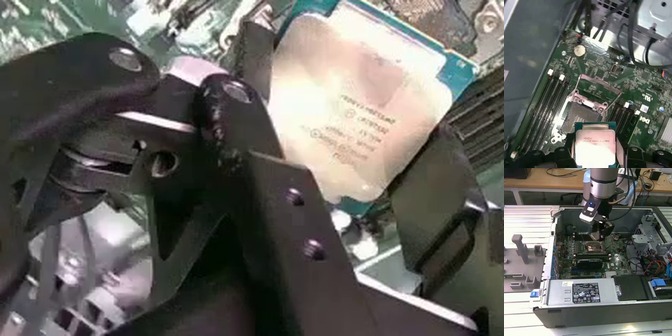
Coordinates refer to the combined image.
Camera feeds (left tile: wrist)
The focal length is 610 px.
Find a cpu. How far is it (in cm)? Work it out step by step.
Pixel: (356, 111)
Opposite edges: (274, 53), (423, 143)
Span in pixels = √((423 − 274)² + (143 − 53)²) = 174 px
True span ≈ 4.2 cm
Depth = focal length × true span / span in pixels = 610 × 4.2 / 174 = 14.7 cm
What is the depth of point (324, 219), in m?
0.086
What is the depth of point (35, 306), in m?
0.222
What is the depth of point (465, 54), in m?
0.235
